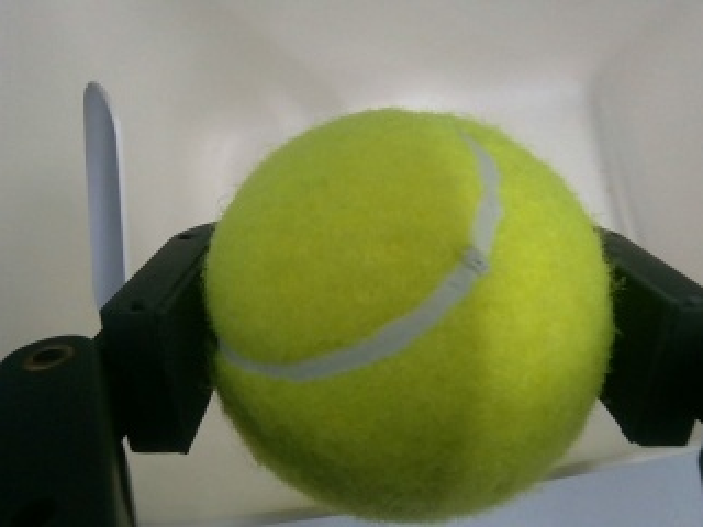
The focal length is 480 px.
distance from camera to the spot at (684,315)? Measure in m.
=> 0.071
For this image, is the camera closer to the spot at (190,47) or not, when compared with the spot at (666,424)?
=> No.
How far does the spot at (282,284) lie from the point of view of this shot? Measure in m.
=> 0.070
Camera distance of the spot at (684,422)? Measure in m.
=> 0.078
